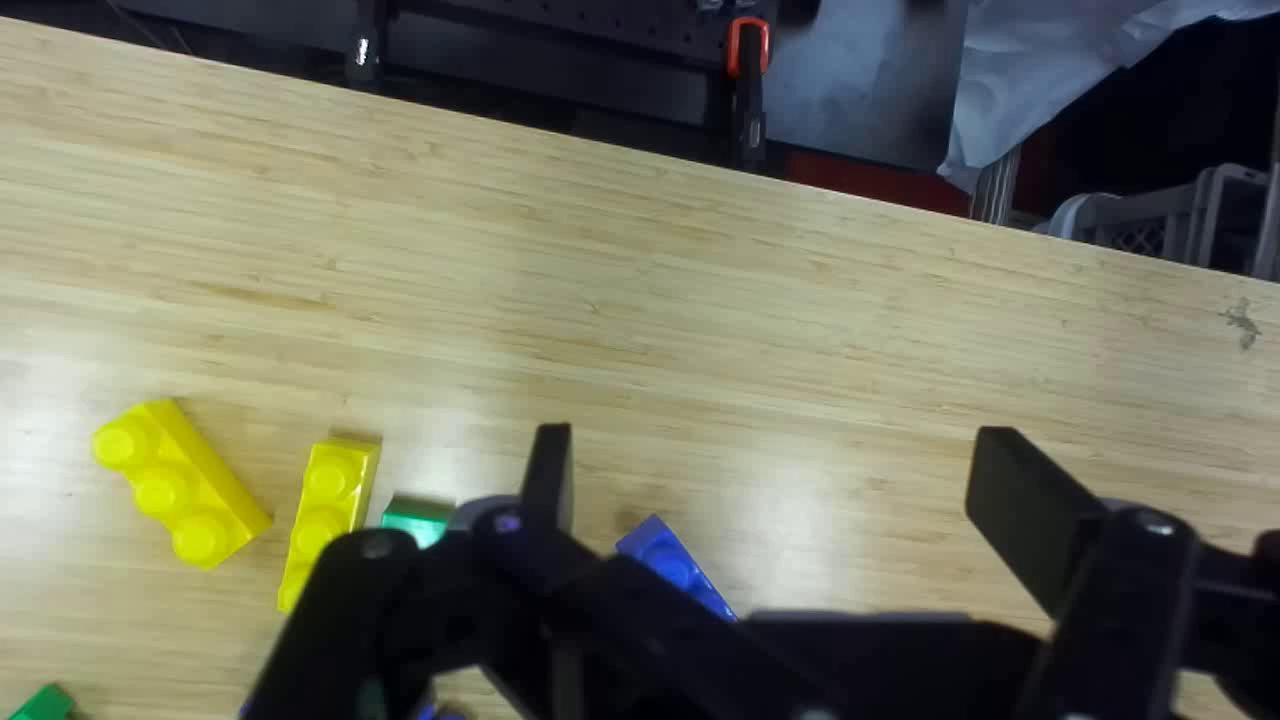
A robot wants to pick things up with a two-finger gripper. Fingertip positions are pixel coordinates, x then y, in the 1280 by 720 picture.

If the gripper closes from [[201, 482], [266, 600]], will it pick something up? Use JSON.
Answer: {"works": false, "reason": "finger_hits_object"}

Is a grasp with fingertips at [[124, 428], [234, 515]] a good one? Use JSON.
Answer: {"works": false, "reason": "too_narrow"}

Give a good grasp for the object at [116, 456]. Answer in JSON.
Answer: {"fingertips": [[110, 497], [248, 449]]}

